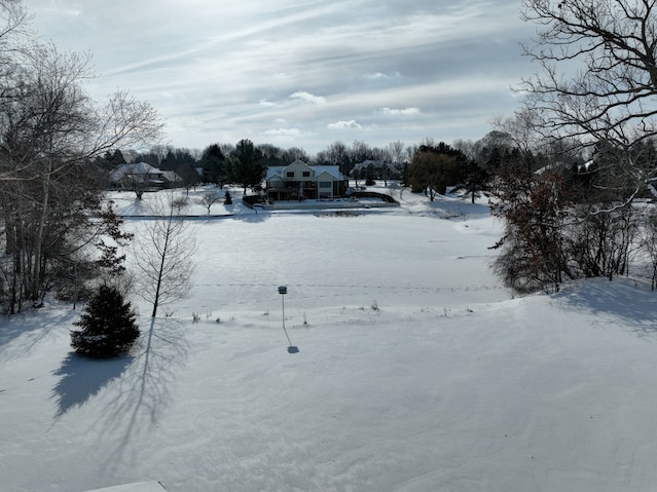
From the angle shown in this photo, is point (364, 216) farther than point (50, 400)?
Yes

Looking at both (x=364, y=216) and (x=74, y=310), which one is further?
(x=364, y=216)

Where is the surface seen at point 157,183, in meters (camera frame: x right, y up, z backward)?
(-33.87, 12.47, -76.52)

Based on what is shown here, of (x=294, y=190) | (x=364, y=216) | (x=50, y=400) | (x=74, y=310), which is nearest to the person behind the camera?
(x=50, y=400)

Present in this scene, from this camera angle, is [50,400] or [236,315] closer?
[50,400]

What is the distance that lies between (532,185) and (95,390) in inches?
714

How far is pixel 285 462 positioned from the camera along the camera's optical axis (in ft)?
17.0

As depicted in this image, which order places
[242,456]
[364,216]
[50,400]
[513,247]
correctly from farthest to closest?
[364,216], [513,247], [50,400], [242,456]

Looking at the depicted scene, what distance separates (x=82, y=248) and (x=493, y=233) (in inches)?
1240

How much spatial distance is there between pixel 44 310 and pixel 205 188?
69449 millimetres

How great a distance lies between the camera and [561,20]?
28.3 ft

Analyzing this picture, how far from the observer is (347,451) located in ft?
17.7

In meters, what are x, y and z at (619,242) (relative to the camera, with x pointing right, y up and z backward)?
(11.39, 0.12, -15.11)

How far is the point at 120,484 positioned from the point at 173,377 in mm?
3018

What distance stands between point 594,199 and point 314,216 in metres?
35.8

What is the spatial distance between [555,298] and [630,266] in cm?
693

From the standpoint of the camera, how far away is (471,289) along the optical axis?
17180mm

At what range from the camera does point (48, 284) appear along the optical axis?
15.1 metres

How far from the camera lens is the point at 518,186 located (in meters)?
17.1

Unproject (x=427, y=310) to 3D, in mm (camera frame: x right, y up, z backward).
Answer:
(3123, -2046, -12200)

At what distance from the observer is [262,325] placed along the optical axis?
1101 centimetres

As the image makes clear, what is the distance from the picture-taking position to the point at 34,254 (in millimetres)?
15494

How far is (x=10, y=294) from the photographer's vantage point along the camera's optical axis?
1326 centimetres
